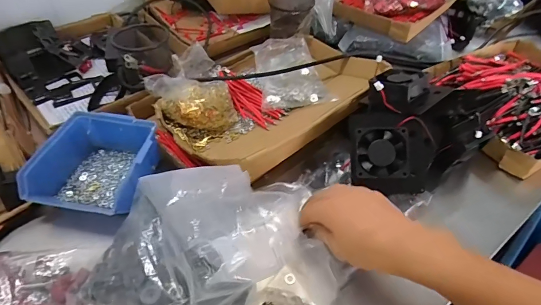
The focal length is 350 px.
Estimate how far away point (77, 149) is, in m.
0.417
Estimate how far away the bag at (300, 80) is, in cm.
58.2
